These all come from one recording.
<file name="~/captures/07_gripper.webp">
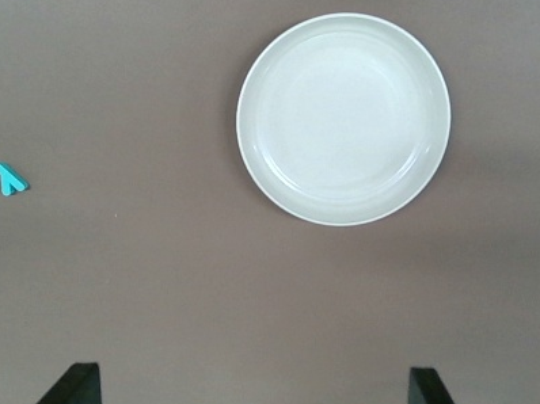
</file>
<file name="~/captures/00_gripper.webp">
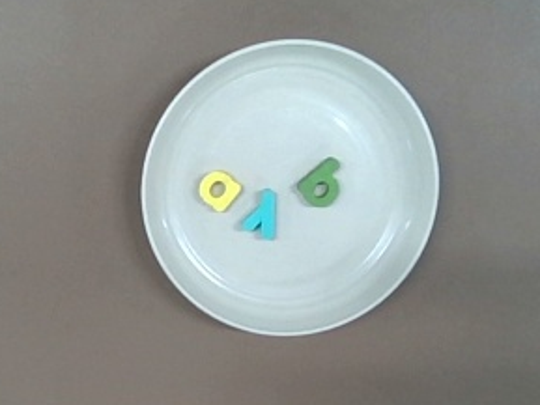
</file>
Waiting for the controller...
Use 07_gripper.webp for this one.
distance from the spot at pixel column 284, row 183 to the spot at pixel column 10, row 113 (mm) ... 271
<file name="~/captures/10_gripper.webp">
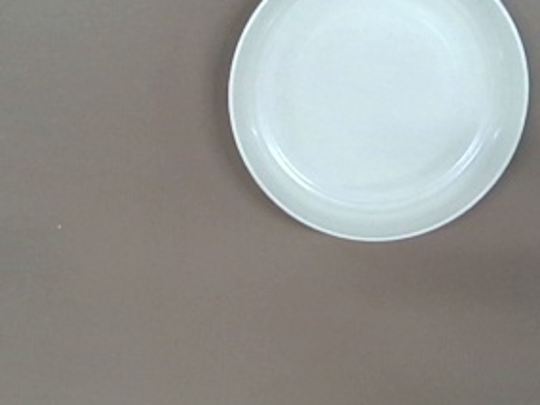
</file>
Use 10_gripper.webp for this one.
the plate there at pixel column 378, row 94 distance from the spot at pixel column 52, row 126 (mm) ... 227
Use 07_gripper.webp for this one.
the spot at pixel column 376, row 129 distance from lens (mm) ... 499
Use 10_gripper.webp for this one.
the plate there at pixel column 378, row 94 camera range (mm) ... 498
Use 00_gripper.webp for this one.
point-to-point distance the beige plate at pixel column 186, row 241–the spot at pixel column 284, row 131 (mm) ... 101
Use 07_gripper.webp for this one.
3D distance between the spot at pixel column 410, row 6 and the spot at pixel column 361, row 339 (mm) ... 346
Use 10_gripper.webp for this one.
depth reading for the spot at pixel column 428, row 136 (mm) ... 505
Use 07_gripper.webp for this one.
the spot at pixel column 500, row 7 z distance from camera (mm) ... 466
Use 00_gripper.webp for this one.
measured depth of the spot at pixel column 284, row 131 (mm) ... 505
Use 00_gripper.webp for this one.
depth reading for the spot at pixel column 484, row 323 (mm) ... 542
